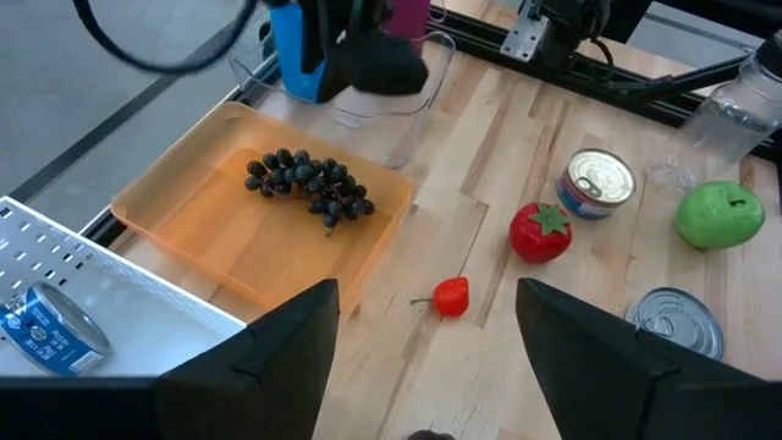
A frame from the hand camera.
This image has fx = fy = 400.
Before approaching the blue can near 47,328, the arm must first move 27.8 centimeters left and 12.3 centimeters down.
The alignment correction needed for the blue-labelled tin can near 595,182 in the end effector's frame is 23.4 centimeters right and 6.2 centimeters down.
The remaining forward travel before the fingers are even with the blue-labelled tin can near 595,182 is 37.4 centimeters.
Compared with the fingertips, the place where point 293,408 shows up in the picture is lower.
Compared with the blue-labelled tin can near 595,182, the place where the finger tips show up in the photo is lower.
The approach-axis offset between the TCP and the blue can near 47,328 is 15.8 centimeters.
